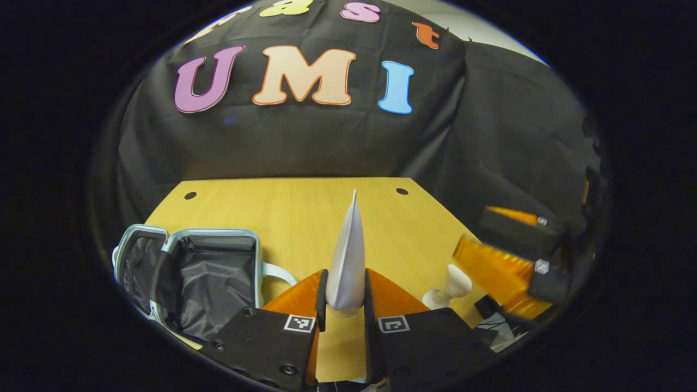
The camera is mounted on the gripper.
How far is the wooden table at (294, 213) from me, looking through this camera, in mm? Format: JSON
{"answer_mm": 469}
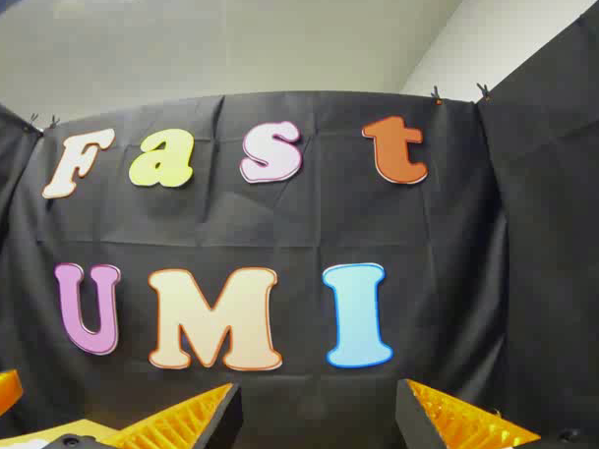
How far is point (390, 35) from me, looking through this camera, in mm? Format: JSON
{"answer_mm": 1866}
